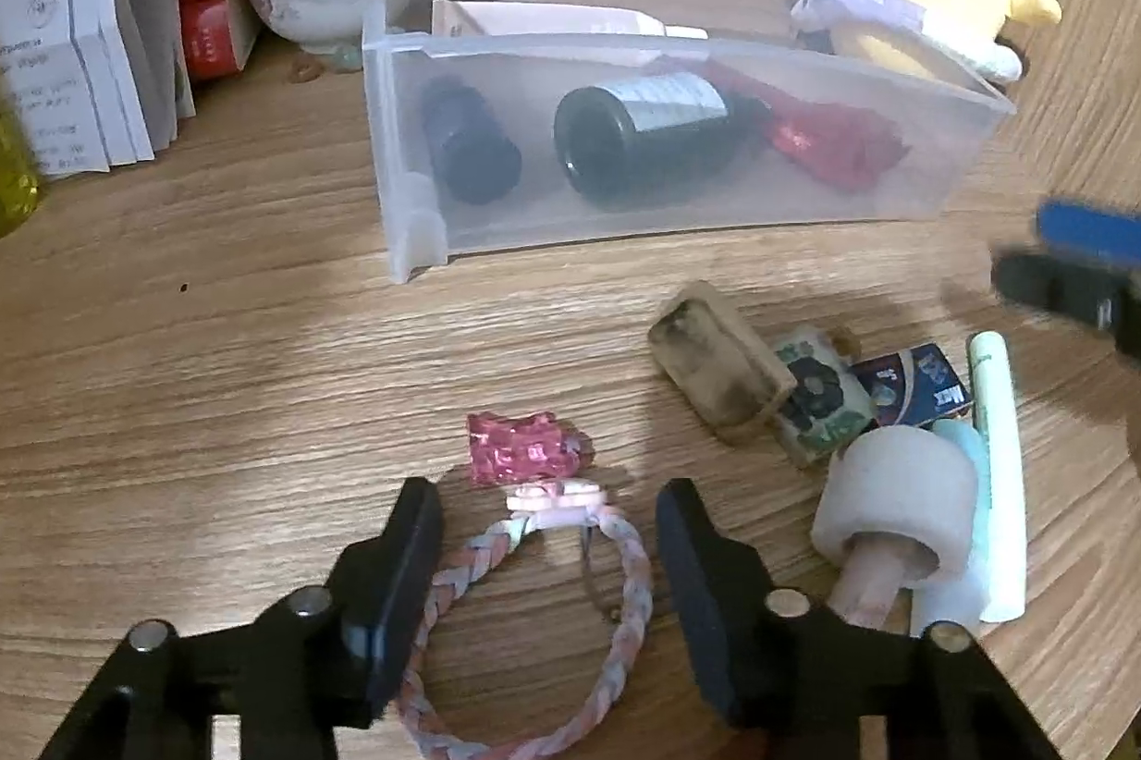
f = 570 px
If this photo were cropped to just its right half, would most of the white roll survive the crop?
Yes.
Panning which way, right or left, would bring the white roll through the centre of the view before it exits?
Right.
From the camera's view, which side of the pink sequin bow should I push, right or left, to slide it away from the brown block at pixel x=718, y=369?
Right.
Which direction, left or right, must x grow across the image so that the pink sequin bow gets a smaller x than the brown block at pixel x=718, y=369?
Right.
